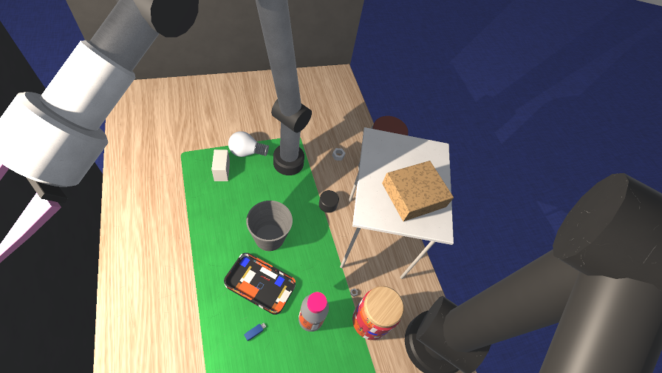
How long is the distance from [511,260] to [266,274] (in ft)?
3.961

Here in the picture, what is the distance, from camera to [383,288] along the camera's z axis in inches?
24.33

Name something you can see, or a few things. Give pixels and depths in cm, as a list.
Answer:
- tray (260,283): 69.9 cm
- box (417,190): 55.7 cm
- cylinder (329,201): 78.2 cm
- bulb (246,145): 80.9 cm

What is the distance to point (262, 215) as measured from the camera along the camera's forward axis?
735 mm

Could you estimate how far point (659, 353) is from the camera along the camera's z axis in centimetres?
26.5

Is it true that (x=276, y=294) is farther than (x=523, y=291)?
Yes

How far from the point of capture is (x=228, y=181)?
0.809 meters

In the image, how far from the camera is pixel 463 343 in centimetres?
53.1

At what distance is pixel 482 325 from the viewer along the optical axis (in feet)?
1.538

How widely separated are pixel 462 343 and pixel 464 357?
4.7 centimetres

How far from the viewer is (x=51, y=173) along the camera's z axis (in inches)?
13.02

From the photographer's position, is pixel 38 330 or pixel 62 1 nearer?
pixel 38 330

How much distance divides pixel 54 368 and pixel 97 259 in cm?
35.5

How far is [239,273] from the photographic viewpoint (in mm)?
704

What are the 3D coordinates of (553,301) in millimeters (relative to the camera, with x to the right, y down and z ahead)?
(206, 106, 349)

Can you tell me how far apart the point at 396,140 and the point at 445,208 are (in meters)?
0.143

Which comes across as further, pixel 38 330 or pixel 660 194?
pixel 38 330

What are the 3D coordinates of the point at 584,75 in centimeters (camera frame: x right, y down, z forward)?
(154.0, -67.0, 228.8)
